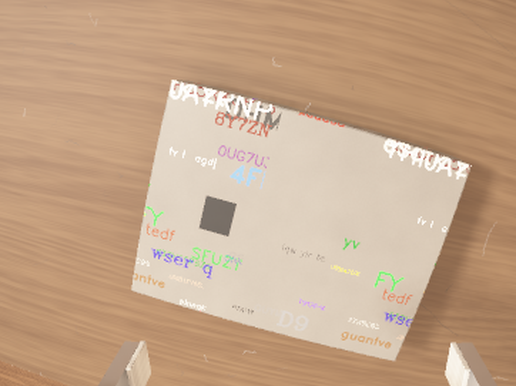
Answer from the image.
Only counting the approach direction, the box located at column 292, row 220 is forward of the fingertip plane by 11 cm.
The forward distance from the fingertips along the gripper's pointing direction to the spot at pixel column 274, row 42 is 14 cm.
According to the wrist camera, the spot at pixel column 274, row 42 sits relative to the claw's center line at 10 cm up.
